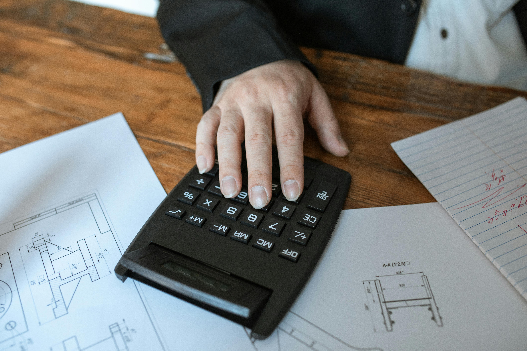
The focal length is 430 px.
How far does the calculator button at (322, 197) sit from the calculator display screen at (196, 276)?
4.2 inches
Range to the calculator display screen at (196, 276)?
10.7 inches
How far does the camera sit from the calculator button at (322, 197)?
12.5 inches
